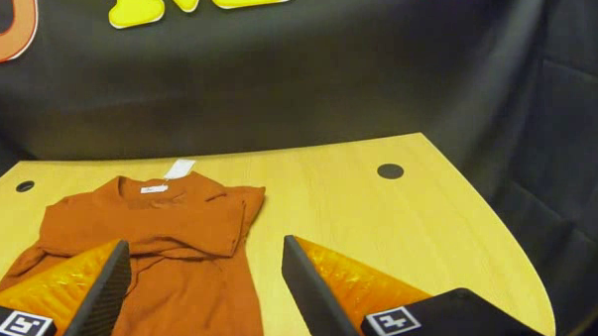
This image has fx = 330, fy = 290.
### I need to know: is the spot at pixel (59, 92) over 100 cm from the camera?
No

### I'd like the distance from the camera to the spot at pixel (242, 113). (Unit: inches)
25.1 in

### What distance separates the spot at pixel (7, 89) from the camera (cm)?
47.9 cm

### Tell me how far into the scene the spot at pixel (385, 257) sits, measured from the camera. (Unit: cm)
44.6 cm

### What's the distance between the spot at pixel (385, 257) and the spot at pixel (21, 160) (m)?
0.920 m

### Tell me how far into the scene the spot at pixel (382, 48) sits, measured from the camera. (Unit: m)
0.586 m

